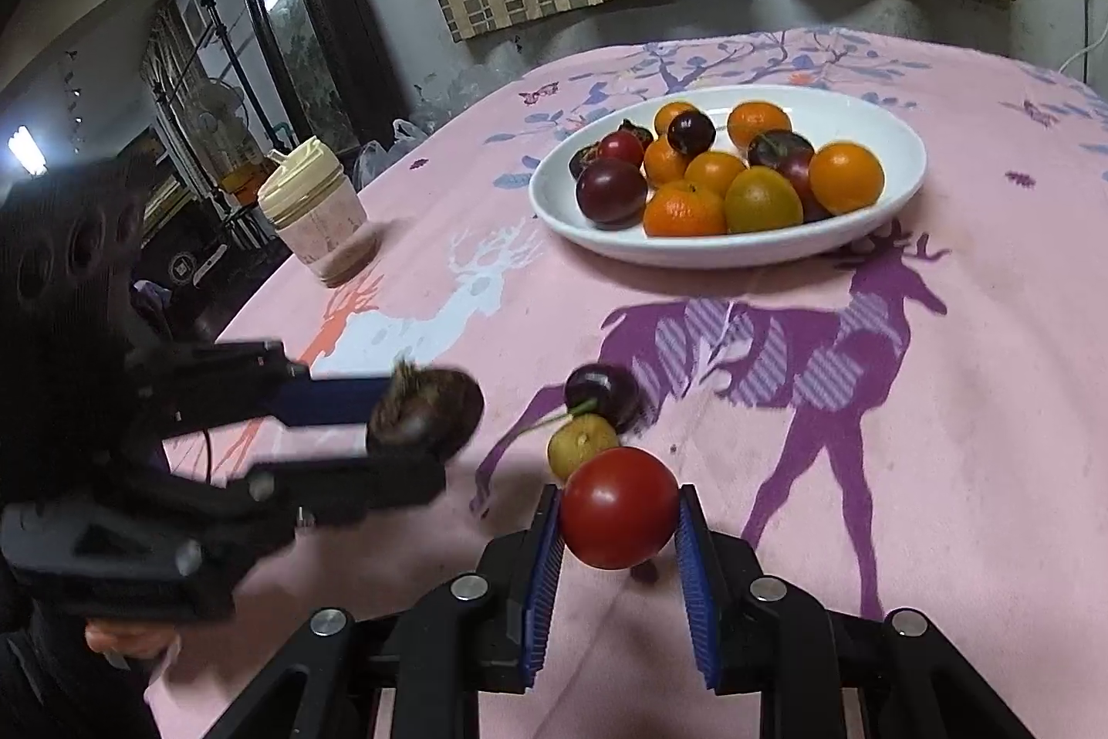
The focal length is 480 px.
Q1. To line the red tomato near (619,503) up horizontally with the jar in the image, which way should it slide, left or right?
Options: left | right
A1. left

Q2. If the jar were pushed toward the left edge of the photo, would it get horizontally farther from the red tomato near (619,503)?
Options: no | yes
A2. yes

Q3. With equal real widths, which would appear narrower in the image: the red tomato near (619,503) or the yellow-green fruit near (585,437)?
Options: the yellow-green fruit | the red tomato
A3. the yellow-green fruit

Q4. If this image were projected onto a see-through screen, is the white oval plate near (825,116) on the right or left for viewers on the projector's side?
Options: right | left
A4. right

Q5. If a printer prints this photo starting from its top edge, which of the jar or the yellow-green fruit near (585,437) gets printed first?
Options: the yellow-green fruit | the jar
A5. the jar

